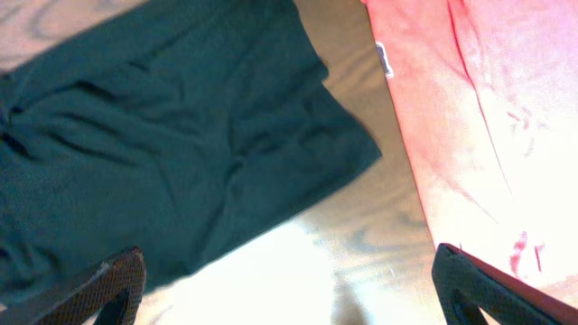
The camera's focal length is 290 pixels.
| end effector tip to the fabric seen at (181, 136) distance | 0.356 m |
